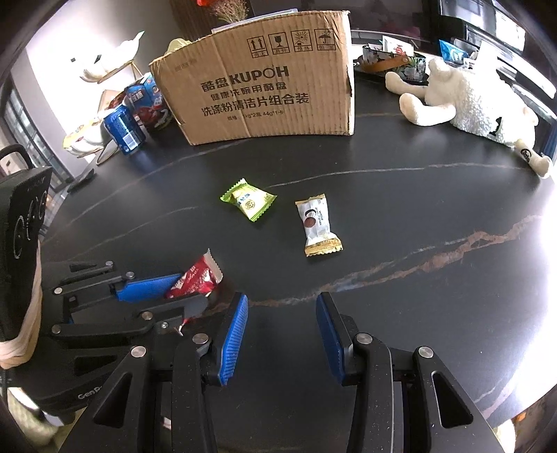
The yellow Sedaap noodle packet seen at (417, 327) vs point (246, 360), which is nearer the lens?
yellow Sedaap noodle packet not found
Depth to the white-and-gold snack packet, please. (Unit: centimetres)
15.6
